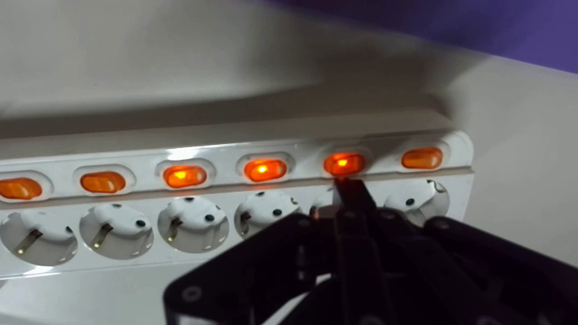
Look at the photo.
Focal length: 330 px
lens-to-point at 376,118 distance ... 0.180 metres
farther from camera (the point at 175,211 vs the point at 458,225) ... the point at 175,211
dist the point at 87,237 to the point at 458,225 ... 0.182 metres
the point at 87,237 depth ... 0.180 metres
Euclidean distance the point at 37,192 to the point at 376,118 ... 0.177 metres
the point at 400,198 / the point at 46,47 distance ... 0.204 metres
